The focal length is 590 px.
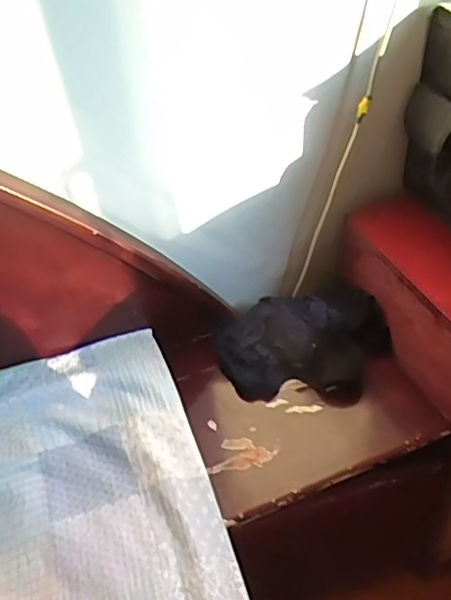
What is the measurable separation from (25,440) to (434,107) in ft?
2.570

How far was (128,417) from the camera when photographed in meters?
0.896

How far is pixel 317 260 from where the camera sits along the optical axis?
112.5cm

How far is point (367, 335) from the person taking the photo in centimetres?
97.0

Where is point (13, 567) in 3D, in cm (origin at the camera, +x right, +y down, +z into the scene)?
(-27.9, 35.3, 76.5)

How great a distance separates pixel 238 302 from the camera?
1102 millimetres

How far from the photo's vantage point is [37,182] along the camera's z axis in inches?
35.43

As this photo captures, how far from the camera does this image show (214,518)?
2.606 ft

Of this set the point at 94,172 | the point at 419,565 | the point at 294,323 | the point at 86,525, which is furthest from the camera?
the point at 419,565

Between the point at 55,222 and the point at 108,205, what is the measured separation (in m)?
0.104

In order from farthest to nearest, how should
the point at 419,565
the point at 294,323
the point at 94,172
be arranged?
the point at 419,565 > the point at 294,323 > the point at 94,172

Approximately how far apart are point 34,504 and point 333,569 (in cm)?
65.1

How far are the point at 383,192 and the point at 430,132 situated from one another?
0.150m

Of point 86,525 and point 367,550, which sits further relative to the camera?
point 367,550

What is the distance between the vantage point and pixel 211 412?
942mm

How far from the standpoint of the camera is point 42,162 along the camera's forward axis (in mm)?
882

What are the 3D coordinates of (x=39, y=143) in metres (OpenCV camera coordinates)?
(-0.266, -0.224, 0.864)

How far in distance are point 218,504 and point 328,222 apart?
20.84 inches

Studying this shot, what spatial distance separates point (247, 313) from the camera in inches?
42.99

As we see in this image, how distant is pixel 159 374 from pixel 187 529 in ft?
0.906

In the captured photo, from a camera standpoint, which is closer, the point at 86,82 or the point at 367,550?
the point at 86,82

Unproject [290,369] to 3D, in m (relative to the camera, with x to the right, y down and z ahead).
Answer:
(0.107, 0.116, 0.968)
